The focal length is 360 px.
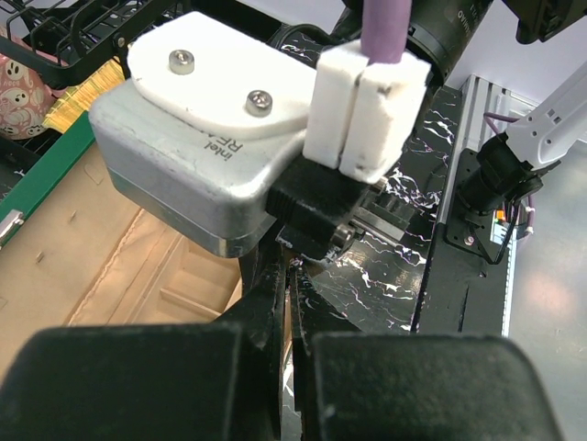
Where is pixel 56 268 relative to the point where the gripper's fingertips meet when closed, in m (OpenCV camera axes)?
(-0.196, 0.018, 0.145)

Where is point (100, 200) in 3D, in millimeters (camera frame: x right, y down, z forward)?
(-175, -21, 320)

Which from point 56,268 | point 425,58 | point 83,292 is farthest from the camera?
point 83,292

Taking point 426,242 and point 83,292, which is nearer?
point 83,292

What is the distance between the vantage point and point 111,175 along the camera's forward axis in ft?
0.277

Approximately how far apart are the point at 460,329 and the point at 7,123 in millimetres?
652

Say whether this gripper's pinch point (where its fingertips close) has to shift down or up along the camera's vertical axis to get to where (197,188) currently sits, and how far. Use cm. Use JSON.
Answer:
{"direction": "up", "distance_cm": 2.6}

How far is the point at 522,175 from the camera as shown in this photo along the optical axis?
456 millimetres

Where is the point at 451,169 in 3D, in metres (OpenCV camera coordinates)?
(0.270, -0.093, 0.614)

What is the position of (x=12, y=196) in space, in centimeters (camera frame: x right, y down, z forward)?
(-19.4, -1.9, 24.2)

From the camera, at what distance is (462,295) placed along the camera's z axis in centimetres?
51.0

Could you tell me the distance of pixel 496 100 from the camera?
0.718 meters

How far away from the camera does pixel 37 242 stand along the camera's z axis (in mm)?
271

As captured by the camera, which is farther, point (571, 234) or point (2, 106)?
point (571, 234)

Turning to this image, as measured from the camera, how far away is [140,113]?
0.237 feet

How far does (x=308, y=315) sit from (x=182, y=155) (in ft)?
0.153

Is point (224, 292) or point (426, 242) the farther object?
point (426, 242)

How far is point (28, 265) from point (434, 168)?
0.573m

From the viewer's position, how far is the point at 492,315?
504mm

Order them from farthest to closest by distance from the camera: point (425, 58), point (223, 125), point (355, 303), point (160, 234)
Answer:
point (355, 303) → point (160, 234) → point (425, 58) → point (223, 125)

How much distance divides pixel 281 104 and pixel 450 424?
2.52 inches

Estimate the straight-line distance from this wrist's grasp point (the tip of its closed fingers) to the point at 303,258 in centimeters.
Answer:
2.0

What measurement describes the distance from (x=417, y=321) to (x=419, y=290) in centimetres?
4.4

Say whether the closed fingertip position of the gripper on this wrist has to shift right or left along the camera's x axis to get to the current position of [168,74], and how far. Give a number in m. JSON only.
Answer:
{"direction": "left", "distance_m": 0.025}

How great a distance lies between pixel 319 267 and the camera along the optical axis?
0.454ft

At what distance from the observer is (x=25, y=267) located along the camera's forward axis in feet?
0.875

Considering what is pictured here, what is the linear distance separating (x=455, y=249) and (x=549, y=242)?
0.183 m
